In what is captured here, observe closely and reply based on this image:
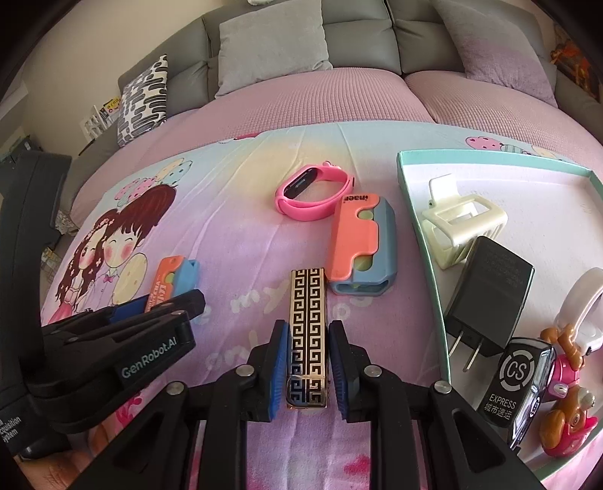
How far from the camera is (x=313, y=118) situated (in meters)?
0.347

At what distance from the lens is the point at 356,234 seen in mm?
139

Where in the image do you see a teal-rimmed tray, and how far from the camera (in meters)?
(490, 160), 0.144 meters

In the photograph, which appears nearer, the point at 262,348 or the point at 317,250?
the point at 262,348

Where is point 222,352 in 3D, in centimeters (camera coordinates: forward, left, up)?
(13.4, 5.2, -6.9)

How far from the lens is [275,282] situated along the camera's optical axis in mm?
156

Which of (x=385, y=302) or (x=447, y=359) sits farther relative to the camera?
(x=385, y=302)

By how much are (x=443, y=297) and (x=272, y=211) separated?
0.148m

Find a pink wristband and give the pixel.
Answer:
(312,196)

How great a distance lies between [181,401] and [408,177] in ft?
0.663

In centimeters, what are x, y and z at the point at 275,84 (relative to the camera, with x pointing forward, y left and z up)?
(53.3, 7.3, 45.1)

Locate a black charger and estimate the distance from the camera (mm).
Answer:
[486,301], 82 mm

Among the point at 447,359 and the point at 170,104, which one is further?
the point at 170,104

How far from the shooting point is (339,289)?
13.3 cm

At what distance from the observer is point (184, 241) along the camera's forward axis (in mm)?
206

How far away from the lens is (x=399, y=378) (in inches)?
2.59

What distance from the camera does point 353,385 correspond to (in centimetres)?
6.7

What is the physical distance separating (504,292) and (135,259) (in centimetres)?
32.1

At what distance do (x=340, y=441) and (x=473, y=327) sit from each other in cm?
8.6

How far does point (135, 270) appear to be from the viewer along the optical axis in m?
0.208
